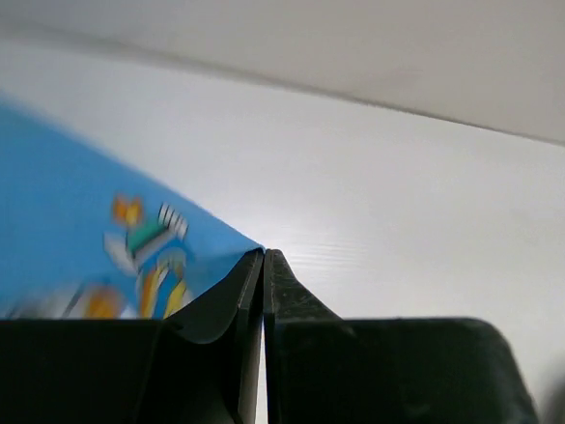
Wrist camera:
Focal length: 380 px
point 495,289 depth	0.443 metres
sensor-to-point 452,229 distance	0.428 metres
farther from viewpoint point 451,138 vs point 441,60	point 451,138
